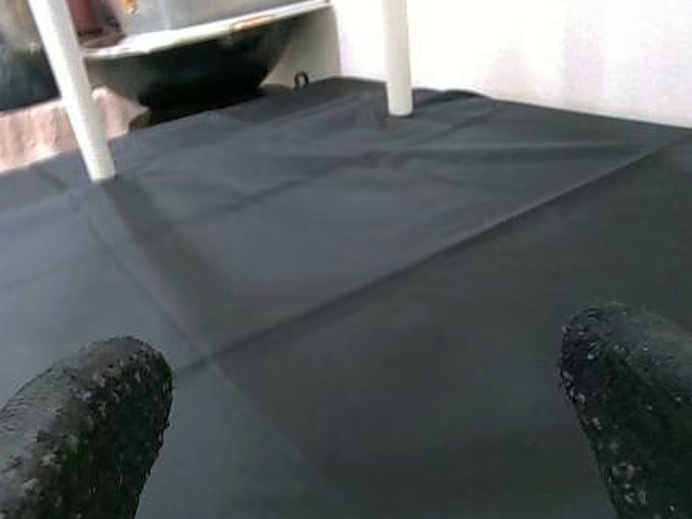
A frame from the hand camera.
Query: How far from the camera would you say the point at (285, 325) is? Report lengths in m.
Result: Approximately 0.360 metres.
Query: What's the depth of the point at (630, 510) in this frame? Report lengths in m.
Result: Approximately 0.083 metres.
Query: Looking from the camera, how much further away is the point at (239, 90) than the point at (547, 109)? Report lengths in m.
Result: Approximately 0.395 metres.
